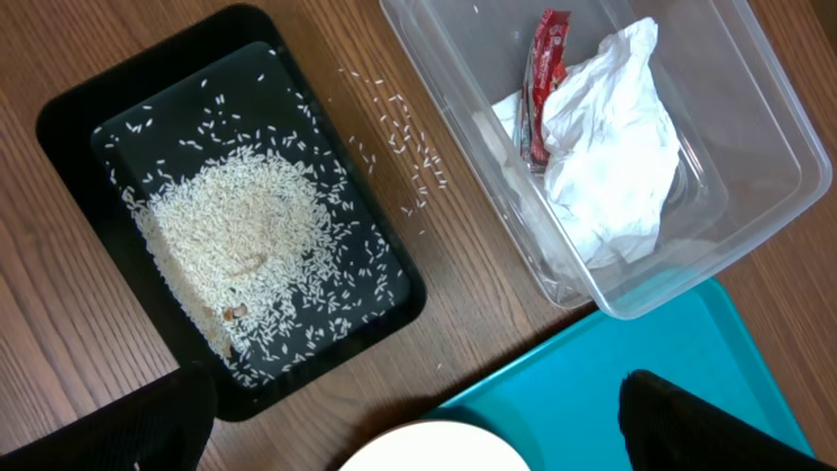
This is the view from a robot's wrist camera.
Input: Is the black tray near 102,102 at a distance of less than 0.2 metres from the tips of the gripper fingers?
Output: no
